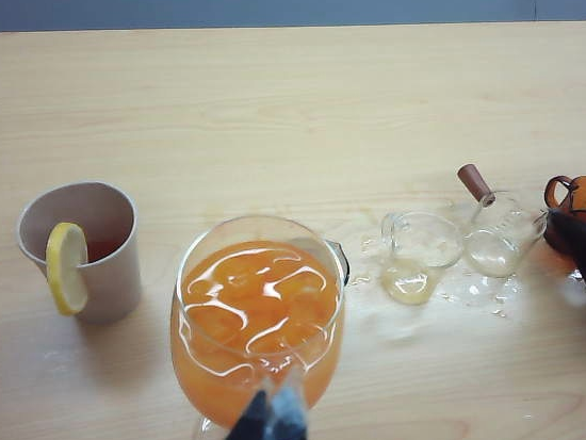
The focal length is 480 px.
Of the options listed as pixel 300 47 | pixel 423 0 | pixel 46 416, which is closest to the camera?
pixel 46 416

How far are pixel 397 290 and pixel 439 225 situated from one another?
0.097 m

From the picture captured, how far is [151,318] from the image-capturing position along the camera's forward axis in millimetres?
393

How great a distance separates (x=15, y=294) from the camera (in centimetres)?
39.8

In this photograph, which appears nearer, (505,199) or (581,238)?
(581,238)

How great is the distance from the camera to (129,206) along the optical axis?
350 millimetres

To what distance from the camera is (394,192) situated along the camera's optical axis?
0.508 meters

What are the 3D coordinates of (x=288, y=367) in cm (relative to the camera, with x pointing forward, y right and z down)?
(18.3, -0.2, 5.5)

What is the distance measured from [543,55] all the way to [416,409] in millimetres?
615

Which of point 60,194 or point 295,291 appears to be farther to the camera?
point 60,194

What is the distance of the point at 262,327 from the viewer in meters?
0.196

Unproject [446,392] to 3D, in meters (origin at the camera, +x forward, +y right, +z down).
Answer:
(0.370, 0.119, 0.134)

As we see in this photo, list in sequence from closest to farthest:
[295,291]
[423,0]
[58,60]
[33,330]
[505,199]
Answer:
1. [295,291]
2. [33,330]
3. [505,199]
4. [58,60]
5. [423,0]

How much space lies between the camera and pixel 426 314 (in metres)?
0.414

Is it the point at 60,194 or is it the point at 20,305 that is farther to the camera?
the point at 20,305

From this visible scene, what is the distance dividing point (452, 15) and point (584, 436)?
6.857 ft

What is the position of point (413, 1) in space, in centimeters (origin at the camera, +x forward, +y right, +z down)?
(199.1, 50.3, -90.8)

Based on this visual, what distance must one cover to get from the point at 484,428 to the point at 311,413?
0.129 m

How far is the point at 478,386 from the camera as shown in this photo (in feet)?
1.234

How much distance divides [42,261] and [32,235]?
0.038 m

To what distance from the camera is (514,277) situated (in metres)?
0.447

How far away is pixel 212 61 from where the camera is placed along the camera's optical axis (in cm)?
63.6

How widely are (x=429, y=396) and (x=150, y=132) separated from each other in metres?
0.386
